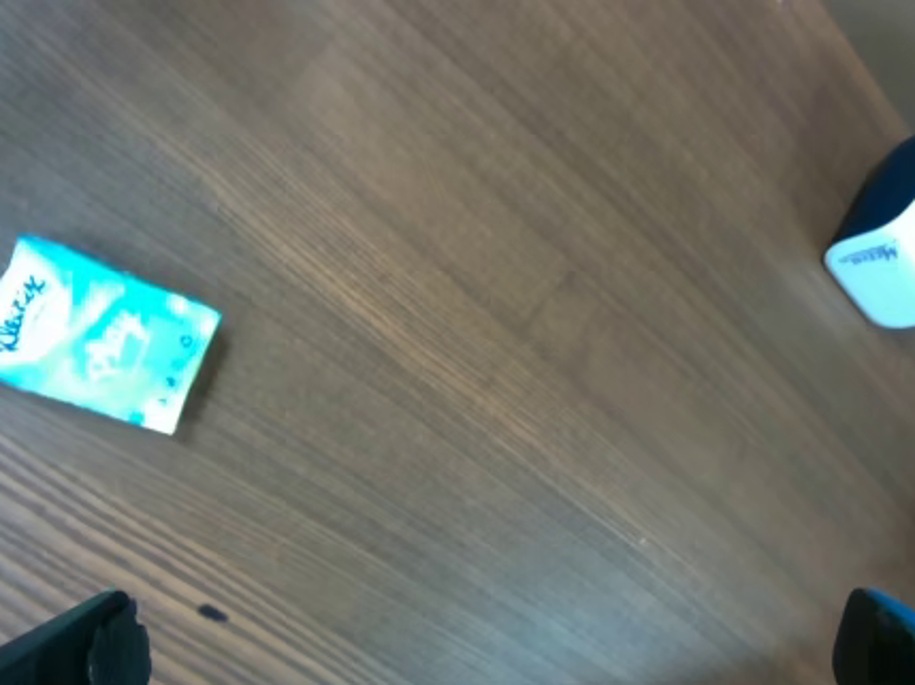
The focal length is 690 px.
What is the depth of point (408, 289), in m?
0.339
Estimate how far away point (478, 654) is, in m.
0.356
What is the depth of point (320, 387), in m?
0.320
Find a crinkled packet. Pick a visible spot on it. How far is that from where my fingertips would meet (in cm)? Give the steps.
Where the fingertips would meet: at (485, 629), depth: about 9.5 cm
Crinkled packet: at (90, 338), depth: about 25.1 cm
Ahead = object depth - fingertip depth = 25.1 - 9.5 = 15.6 cm
Right of the fingertips: about -14.6 cm
Down from the fingertips: about -5.0 cm
Total distance = sqrt(ahead^2 + right^2 + down^2) = sqrt(15.6^2 + (-14.6)^2 + (-5.0)^2) = 21.9 cm
